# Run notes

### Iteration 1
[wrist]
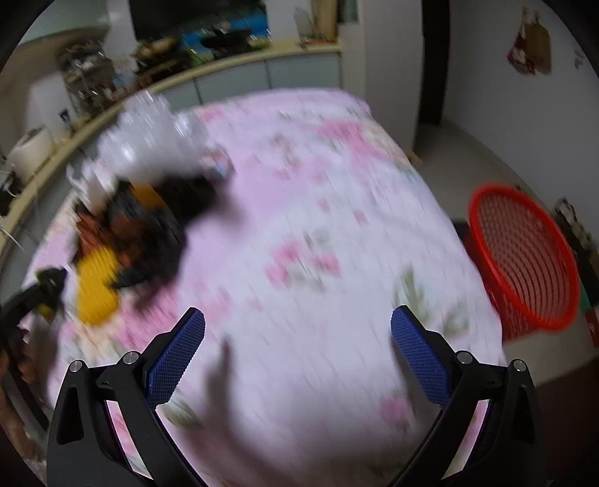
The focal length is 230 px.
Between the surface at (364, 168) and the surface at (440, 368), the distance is 19.9 cm.

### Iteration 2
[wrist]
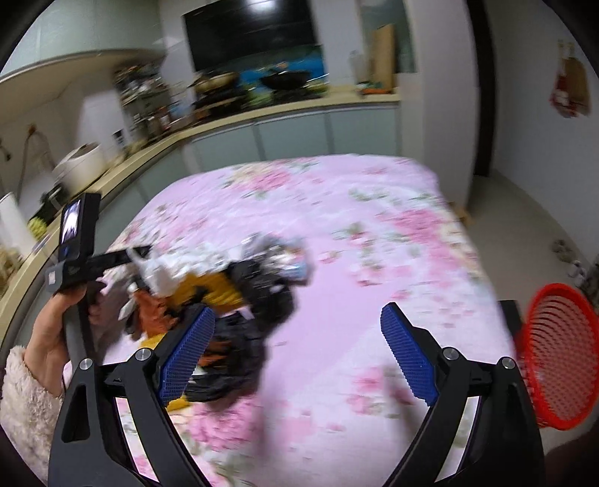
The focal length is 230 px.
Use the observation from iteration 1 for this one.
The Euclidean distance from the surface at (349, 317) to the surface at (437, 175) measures 153.9 cm.

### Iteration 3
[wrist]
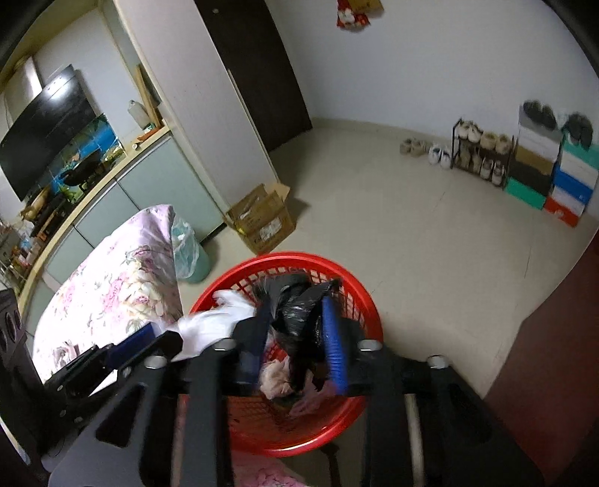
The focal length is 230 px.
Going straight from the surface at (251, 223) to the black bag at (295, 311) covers 99.3 cm.

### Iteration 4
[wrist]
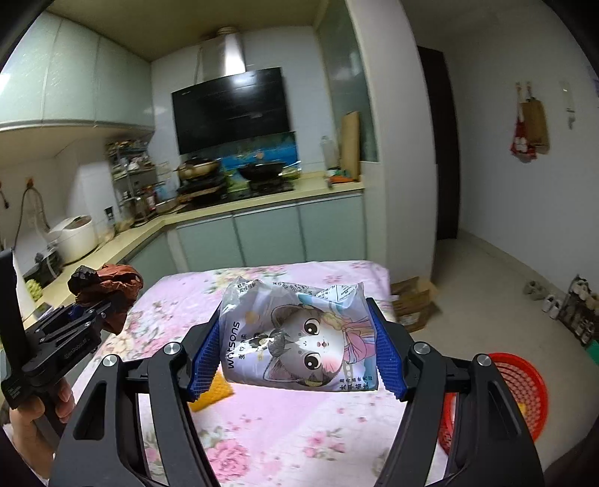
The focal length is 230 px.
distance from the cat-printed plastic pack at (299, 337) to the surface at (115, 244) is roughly 121.6 cm
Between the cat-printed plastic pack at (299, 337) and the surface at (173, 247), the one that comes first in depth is the cat-printed plastic pack at (299, 337).

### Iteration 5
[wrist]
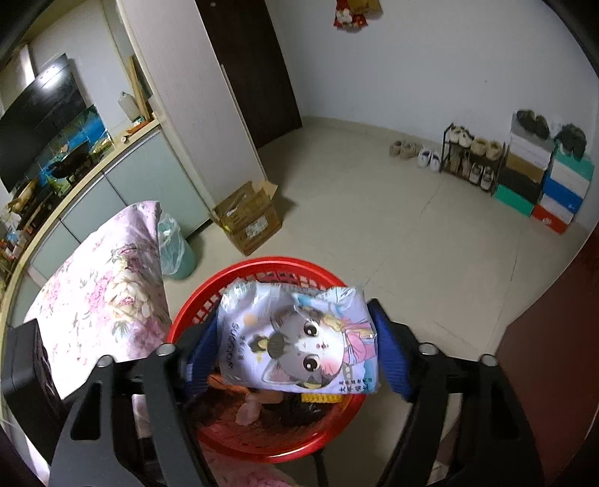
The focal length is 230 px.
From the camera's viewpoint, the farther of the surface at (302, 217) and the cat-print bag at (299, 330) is the surface at (302, 217).
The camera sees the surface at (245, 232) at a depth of 110.2 cm.

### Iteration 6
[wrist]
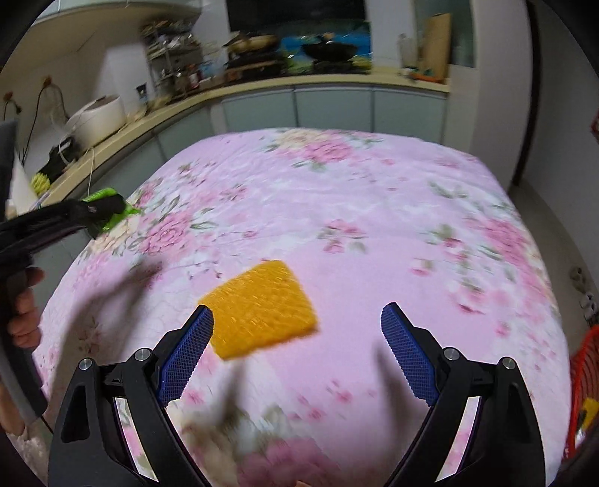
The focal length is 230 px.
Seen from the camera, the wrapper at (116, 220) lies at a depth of 15.6 cm.
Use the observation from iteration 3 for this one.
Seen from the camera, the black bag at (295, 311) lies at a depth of 11.0 cm.
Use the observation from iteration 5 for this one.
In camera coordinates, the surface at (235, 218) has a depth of 104.8 cm.
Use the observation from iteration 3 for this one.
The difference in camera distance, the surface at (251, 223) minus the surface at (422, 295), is 27.0 cm.
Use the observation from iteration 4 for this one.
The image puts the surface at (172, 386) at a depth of 5.4 cm.
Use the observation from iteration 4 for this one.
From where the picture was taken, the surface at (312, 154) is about 167.9 cm away.
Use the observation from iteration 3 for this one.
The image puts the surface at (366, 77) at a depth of 138.8 cm.
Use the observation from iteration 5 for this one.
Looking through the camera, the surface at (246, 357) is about 9.2 cm away.
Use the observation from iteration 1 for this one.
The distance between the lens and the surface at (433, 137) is 163.4 cm.
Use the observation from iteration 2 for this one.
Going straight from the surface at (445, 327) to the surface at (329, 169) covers 36.9 cm.
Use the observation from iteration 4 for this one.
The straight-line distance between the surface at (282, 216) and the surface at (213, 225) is 39.3 cm.
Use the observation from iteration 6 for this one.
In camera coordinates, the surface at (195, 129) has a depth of 88.6 cm.
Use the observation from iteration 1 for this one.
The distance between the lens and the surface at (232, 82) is 90.4 cm.
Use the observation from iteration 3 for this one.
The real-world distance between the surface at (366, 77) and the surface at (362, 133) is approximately 53.3 cm.
